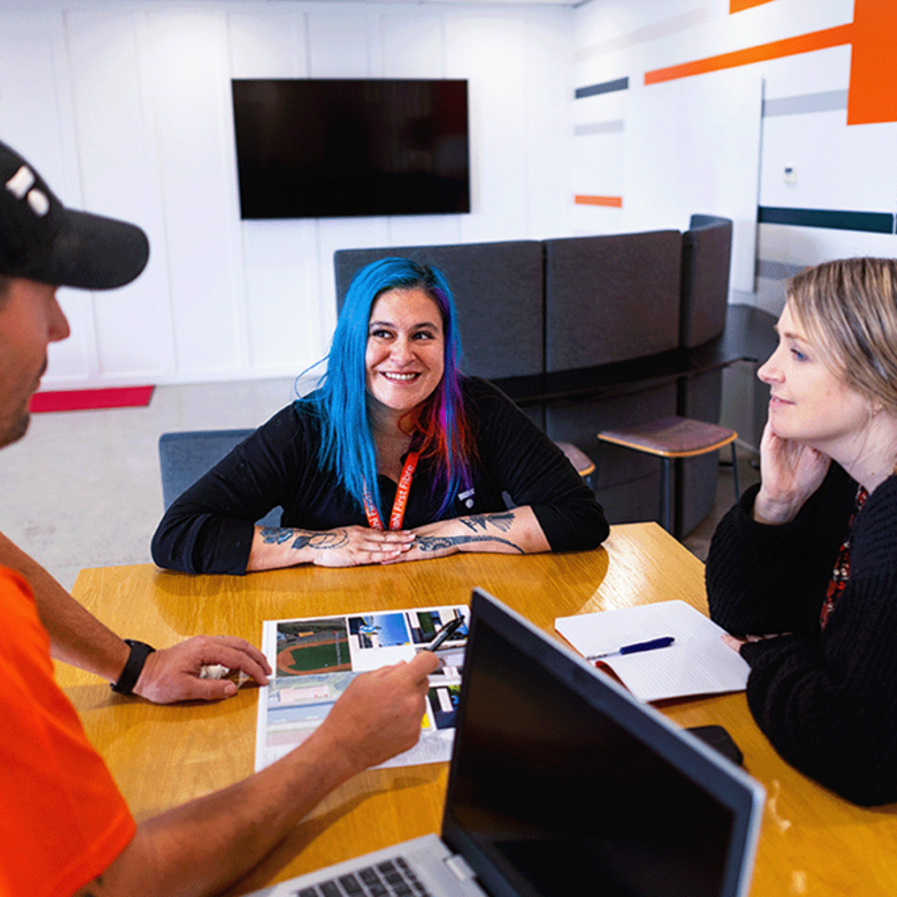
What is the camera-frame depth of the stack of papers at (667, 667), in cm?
137.9
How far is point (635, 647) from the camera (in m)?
1.384
